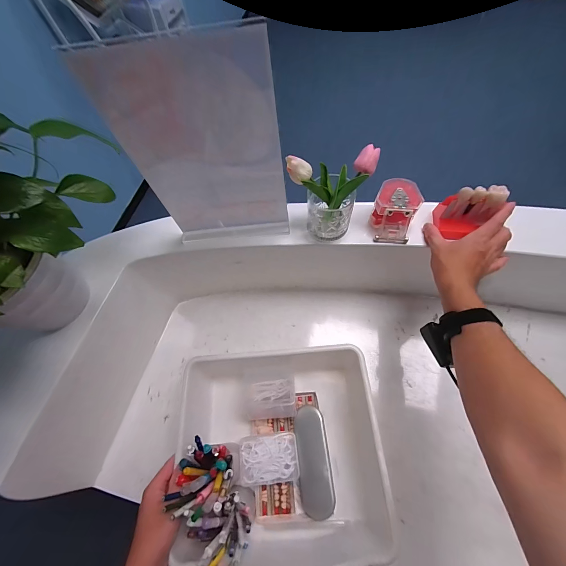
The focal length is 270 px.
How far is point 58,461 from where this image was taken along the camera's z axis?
0.469 m

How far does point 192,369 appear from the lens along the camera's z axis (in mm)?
511

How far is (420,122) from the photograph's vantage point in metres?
2.117

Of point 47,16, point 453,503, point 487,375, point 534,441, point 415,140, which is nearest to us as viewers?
point 534,441

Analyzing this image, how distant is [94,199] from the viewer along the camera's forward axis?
375 millimetres

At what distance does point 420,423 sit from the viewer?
1.763 ft

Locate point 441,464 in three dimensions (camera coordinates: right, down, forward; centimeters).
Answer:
(29.5, 33.9, 50.1)

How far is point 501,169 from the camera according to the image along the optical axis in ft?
6.479

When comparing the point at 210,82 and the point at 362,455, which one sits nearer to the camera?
the point at 210,82

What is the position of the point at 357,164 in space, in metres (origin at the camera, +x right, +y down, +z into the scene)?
(0.114, -0.180, 0.408)

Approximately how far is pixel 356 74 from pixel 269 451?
2.809 meters

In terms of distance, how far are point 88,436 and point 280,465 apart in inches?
14.80

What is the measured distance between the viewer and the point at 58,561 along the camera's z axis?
52.74 inches

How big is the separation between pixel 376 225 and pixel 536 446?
0.367 metres

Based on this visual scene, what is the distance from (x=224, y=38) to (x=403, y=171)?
2.298 meters

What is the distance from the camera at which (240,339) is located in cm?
64.2

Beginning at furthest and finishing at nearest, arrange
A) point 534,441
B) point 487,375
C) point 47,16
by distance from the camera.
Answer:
point 47,16 → point 487,375 → point 534,441

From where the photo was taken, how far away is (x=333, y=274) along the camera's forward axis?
67.6 cm

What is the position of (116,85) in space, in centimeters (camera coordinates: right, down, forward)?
(-17.8, -21.1, 28.7)

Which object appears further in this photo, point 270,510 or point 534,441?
point 270,510

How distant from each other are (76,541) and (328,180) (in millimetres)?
2134

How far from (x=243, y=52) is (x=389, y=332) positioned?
570 mm

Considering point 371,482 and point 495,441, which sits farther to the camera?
point 371,482
